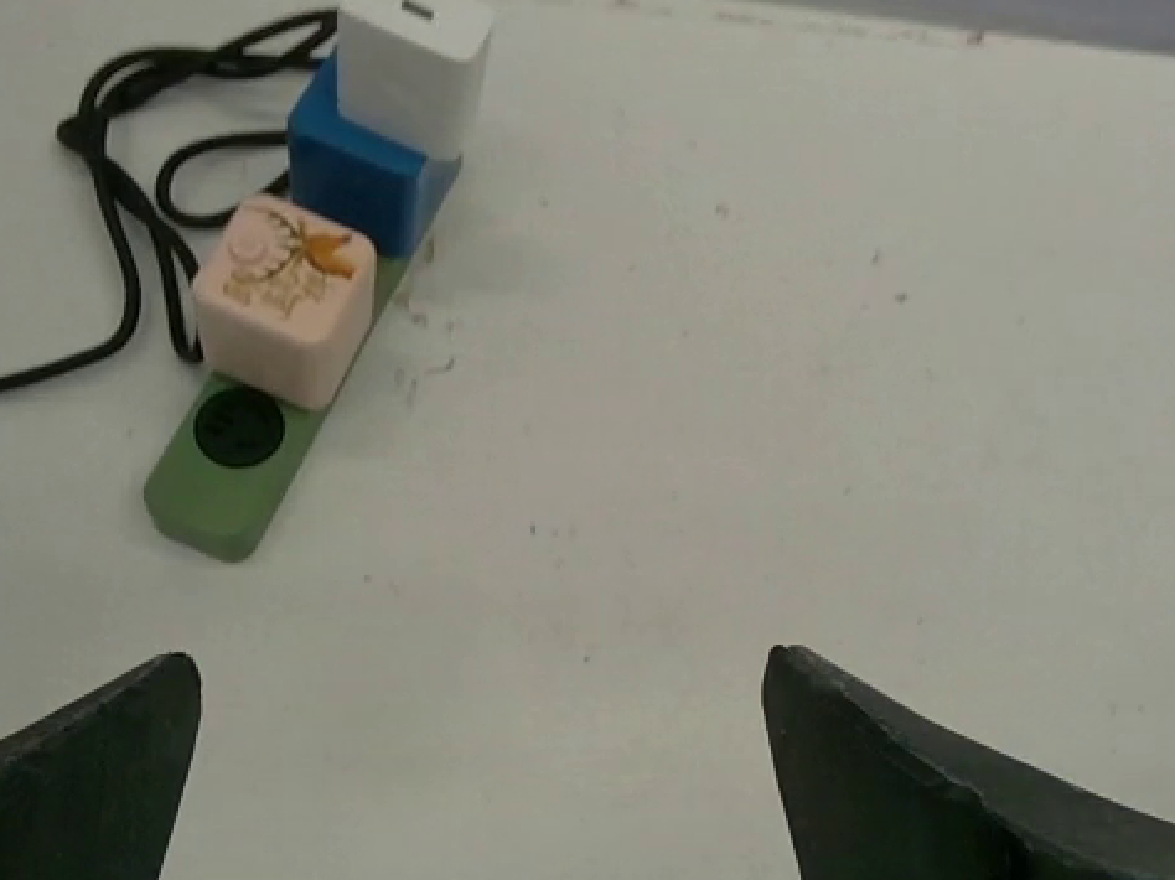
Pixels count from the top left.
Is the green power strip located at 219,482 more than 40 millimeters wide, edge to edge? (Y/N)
Y
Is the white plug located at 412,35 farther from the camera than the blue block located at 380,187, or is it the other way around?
the blue block
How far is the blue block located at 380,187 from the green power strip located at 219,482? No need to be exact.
~139 millimeters
